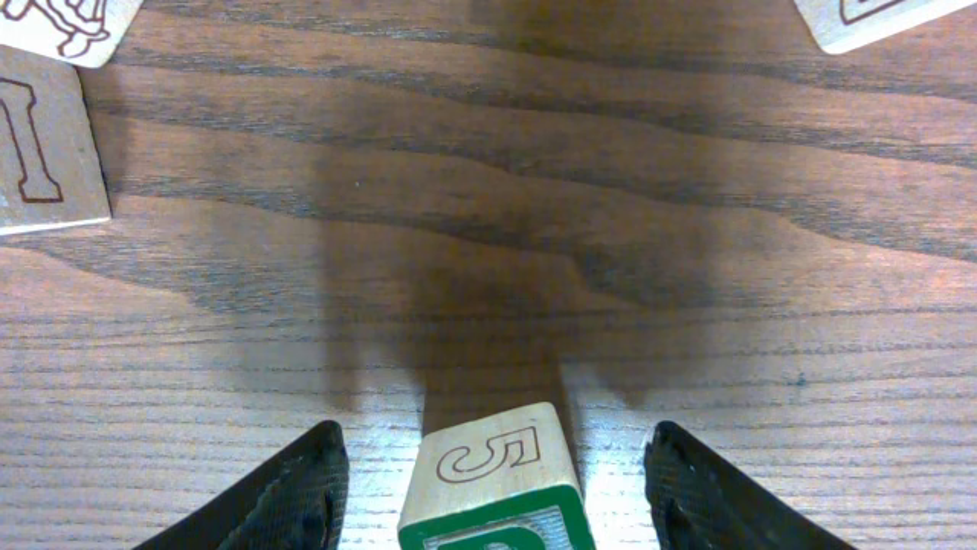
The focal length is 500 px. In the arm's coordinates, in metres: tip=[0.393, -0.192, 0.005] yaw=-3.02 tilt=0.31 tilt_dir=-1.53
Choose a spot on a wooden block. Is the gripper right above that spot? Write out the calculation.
Wooden block: pixel (493, 494)
Going straight down, the gripper lands at: (487, 451)
Offset right in the image ≈ 0.001 m
Offset up in the image ≈ 0.001 m
Image right, in the arm's axes = (cos(yaw), sin(yaw)) = (cos(-3.02), sin(-3.02)) = (-0.993, -0.121)
Image up, in the arm's axes = (-sin(yaw), cos(yaw)) = (0.121, -0.993)
Move = offset right × image right + offset up × image up = 0.001 × (-0.993, -0.121) + 0.001 × (0.121, -0.993) = (-0.001, -0.001) m
New position = tip + move = (0.393, -0.192) + (-0.001, -0.001) = (0.392, -0.193) m
Distance to move = √((-0.001)² + (-0.001)²) = 0.001 m
Lined up (within 0.02 m)? 0.001 < 0.02, so yes
